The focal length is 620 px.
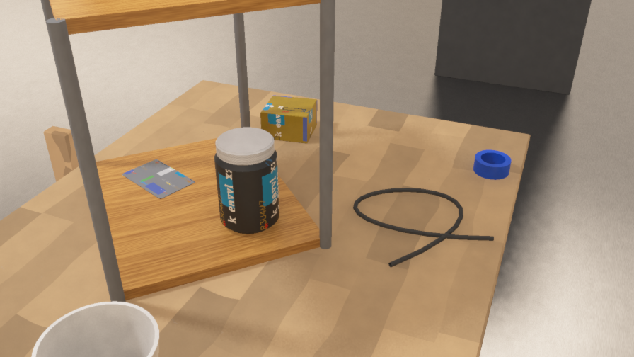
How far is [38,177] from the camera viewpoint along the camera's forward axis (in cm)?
207.7

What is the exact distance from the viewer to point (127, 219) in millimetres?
719

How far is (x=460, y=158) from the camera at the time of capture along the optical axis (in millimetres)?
866

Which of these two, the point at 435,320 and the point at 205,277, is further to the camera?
the point at 205,277

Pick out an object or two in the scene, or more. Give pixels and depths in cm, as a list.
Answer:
- card (158,178): 79.4 cm
- jar (247,180): 65.2 cm

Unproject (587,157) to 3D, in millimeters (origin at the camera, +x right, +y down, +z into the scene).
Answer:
(955, -74, 2191)

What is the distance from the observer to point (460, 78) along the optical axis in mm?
2798

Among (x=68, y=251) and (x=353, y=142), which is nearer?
(x=68, y=251)

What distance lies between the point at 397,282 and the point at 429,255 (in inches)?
2.35

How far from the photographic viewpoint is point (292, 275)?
654 mm

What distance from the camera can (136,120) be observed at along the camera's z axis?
2.44 m

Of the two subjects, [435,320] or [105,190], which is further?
[105,190]

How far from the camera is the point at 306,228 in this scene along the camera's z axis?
2.311ft

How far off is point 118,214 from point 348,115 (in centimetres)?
40.6

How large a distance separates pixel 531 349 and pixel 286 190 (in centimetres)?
92.5

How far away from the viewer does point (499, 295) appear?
1.58 metres

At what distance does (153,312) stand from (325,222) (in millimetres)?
199

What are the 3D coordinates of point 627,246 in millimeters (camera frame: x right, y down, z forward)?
(878, 193, 1756)
